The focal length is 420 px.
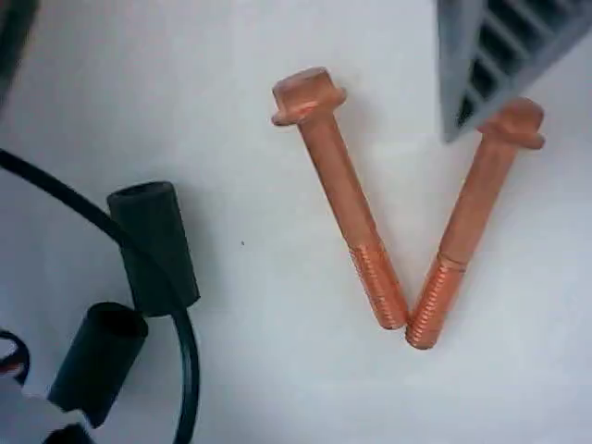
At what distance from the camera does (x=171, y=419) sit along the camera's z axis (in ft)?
0.58

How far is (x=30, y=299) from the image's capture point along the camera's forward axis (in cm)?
17.7

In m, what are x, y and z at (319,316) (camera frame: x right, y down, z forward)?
(0.010, 0.041, 0.179)

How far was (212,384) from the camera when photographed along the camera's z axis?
0.18 metres

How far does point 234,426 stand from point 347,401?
4.9 centimetres

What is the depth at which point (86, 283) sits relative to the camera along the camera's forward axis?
179 millimetres

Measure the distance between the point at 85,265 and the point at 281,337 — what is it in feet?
0.29

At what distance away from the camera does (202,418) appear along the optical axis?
0.18m

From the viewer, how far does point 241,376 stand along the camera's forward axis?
17.9 cm

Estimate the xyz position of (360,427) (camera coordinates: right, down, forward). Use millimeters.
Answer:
(27, 87, 178)

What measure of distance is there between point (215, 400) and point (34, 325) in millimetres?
82

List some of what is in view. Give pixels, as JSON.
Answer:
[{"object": "black cable", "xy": [187, 371]}]

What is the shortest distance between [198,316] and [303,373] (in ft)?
0.17

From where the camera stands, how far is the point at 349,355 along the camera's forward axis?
18.0 centimetres

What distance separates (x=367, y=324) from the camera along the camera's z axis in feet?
0.59
